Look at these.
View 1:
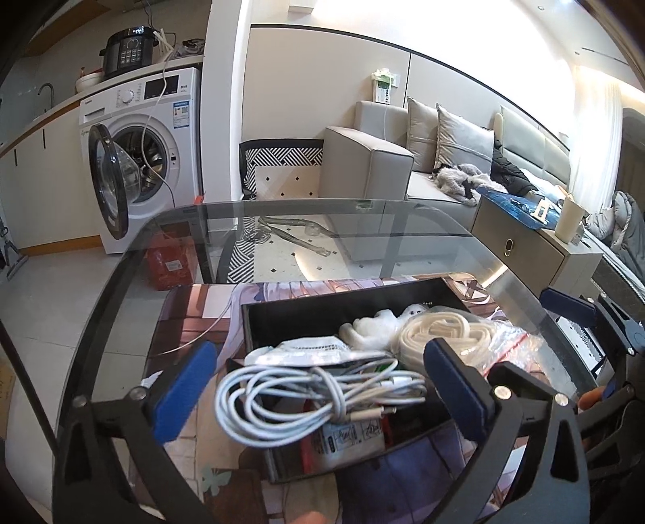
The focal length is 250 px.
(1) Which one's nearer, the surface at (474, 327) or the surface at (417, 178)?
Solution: The surface at (474, 327)
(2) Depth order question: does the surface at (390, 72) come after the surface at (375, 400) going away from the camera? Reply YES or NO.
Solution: YES
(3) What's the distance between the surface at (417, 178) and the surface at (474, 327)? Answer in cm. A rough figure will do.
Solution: 124 centimetres
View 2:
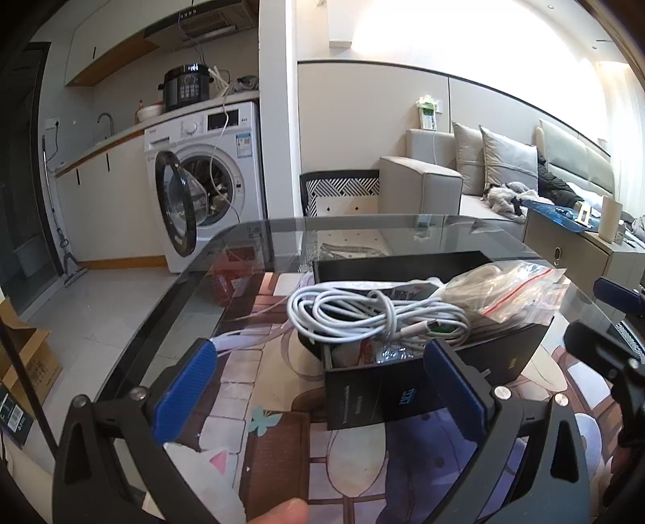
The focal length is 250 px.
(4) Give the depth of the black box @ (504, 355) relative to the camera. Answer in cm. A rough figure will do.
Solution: 13 centimetres
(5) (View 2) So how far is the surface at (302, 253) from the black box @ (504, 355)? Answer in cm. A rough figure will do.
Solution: 34 centimetres
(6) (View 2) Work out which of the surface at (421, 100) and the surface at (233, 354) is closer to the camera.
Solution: The surface at (233, 354)
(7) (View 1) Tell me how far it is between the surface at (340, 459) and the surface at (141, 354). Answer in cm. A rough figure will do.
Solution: 21 centimetres
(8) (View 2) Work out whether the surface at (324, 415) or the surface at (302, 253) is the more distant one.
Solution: The surface at (302, 253)
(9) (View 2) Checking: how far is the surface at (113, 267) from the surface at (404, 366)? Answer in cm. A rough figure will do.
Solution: 201 centimetres
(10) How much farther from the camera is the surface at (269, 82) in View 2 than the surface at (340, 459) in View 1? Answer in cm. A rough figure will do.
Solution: 71 centimetres
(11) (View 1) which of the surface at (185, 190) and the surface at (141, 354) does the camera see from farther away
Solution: The surface at (185, 190)
